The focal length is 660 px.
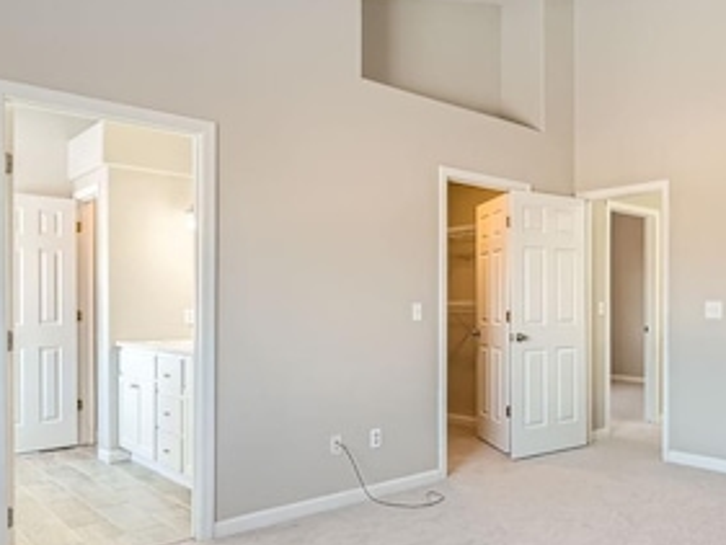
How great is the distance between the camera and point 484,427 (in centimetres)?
552

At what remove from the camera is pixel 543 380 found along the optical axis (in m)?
4.94

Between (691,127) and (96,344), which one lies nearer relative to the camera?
(691,127)

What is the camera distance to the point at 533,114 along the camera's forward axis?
5.20 meters

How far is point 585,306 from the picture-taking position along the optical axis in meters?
5.15

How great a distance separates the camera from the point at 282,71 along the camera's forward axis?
12.9 ft

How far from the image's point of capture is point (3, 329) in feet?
10.7

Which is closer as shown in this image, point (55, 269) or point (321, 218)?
point (321, 218)

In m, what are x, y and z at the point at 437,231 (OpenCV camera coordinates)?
(0.53, -0.27, 4.43)

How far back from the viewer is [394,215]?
14.0 feet

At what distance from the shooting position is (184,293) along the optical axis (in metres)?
5.96

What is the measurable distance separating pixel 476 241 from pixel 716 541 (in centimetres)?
349

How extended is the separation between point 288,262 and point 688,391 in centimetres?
286

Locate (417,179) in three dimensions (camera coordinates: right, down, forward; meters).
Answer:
(0.40, -0.59, 4.38)

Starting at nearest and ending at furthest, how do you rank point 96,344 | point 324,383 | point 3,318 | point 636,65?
point 3,318 → point 324,383 → point 636,65 → point 96,344

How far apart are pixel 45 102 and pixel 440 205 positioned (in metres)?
2.14

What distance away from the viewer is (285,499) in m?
3.82

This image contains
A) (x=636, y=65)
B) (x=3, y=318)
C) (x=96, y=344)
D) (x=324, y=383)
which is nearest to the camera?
(x=3, y=318)

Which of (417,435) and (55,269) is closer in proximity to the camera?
(417,435)

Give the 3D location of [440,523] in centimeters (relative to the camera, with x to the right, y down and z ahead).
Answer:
(44, 137, 354)

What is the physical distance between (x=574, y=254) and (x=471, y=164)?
1.17 meters

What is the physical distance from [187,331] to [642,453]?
384cm

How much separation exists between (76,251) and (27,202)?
1.59 ft
